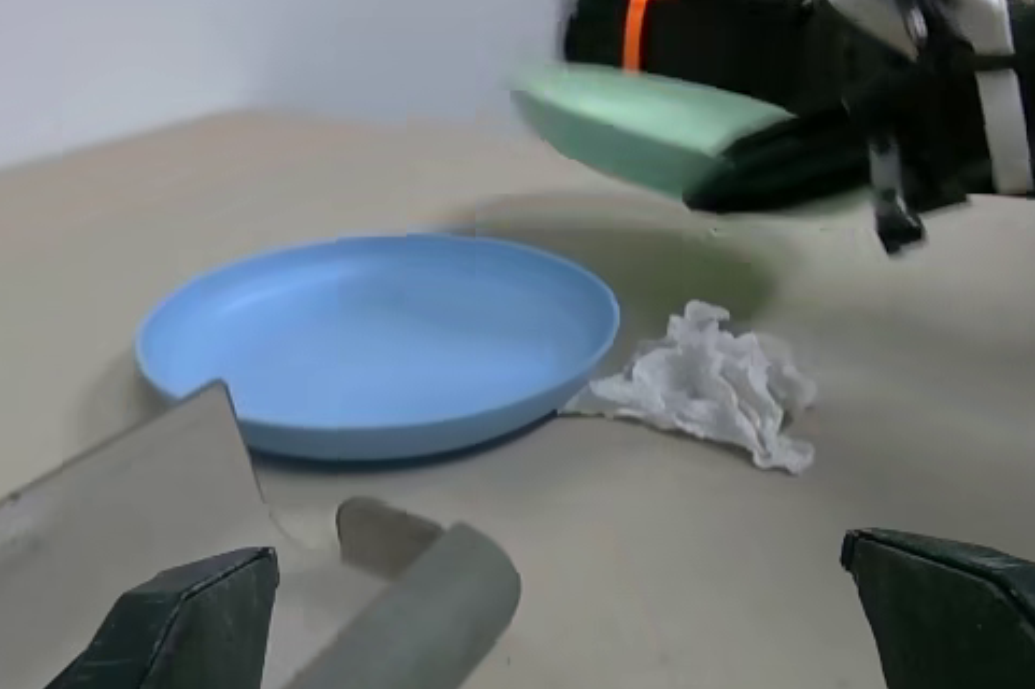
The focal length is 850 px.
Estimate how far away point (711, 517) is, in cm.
26.2
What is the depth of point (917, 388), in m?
0.332
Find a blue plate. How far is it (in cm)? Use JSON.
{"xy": [386, 345], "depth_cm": 36.3}
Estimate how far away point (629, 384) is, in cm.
31.8
